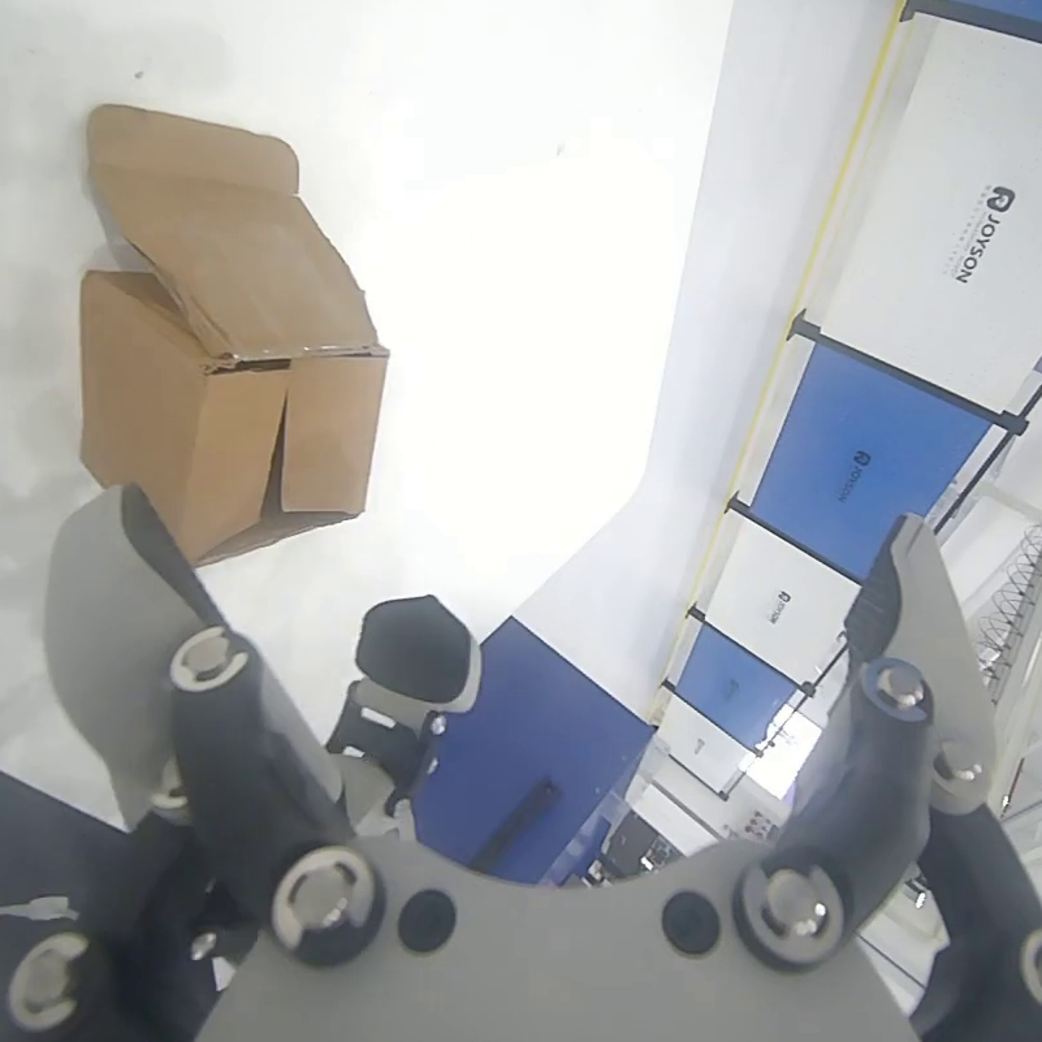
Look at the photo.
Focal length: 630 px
Q1. Does the width of the cardboard near column 234, row 364 exceed 20 cm? Reply YES or NO.
A1. NO.

Q2. How long is the cardboard near column 234, row 364 in actual size? Roughly is fine.
A2. I'd guess 16 cm.

Q3. what is distance of the cardboard near column 234, row 364 to the camera
Roughly is fine.
A3. Roughly 20 cm from the viewpoint.

